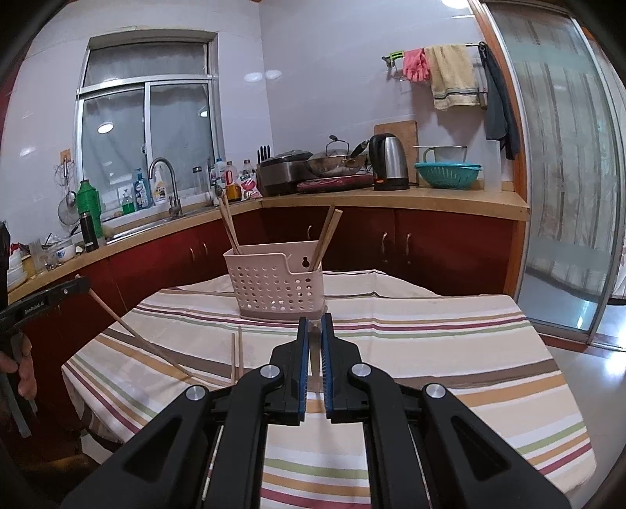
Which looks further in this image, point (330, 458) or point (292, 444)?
point (292, 444)

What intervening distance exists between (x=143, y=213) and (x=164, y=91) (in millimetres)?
1025

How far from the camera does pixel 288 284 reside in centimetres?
43.6

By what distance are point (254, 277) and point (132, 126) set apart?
1.68 metres

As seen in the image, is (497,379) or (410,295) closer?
(497,379)

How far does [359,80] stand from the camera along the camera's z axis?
1.12 m

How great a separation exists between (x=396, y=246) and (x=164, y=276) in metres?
0.91

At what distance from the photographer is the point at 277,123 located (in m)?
1.70

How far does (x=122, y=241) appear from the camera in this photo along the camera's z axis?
2.329 feet

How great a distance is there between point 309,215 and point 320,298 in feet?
1.95

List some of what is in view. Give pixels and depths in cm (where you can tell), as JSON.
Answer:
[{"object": "pink perforated utensil holder", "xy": [276, 280], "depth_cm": 43.9}, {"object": "glass sliding door", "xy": [563, 196]}, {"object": "striped tablecloth", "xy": [450, 345], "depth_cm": 33.2}, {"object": "kettle", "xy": [389, 161], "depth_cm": 82.2}]

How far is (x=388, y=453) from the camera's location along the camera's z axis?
0.04 meters

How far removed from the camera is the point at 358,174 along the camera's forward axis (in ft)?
3.63

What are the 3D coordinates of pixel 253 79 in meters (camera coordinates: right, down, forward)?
(-0.507, -1.545, 1.525)

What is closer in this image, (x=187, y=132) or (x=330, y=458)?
(x=330, y=458)

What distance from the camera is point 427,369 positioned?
29.7 cm

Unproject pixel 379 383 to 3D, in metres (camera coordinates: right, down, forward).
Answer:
(0.021, 0.038, 0.067)

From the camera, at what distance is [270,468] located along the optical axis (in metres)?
0.19
